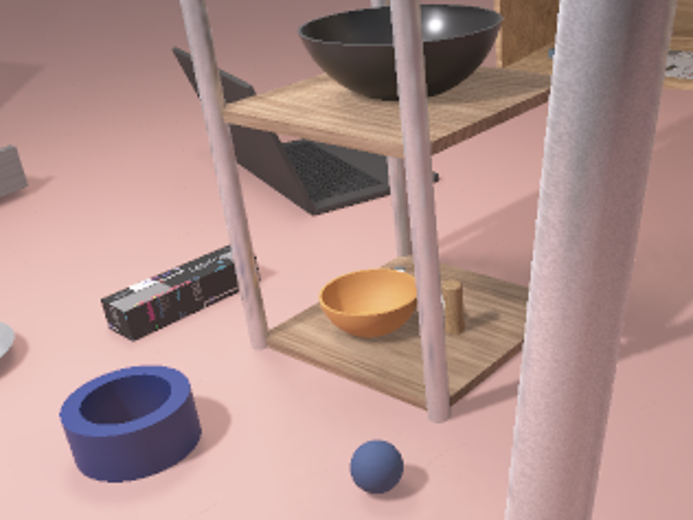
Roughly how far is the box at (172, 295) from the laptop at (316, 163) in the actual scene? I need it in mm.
Straight line: 485 mm.

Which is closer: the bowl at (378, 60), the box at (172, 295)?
The bowl, it seems.

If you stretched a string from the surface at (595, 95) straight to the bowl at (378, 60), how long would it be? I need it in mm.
Around 429 mm.

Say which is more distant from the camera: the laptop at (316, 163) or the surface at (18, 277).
I think the laptop at (316, 163).

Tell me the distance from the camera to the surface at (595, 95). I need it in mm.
The camera is 325 mm from the surface at (595, 95).

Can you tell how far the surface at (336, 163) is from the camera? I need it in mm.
The depth is 1402 mm.

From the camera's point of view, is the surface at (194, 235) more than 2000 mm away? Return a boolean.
False

